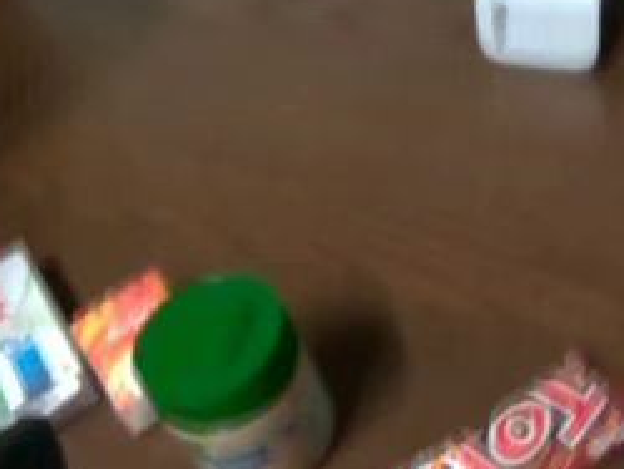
For this image, determine the depth of the spot at pixel (334, 58). Measure in centimeters.
Answer: The camera is 60.6 cm from the spot at pixel (334, 58).
Estimate, in the real 3D scene, the distance from the spot at pixel (437, 357) to the spot at pixel (3, 319). Measure in centimeters.
Answer: approx 23.9 cm
Which object has the greater depth, the spot at pixel (437, 357) or the spot at pixel (3, 319)?
Answer: The spot at pixel (3, 319) is farther.
Depth-wise, how much farther is the spot at pixel (121, 94) than the spot at pixel (179, 384)? Measure in centimeters.
Answer: Approximately 32.2 cm.
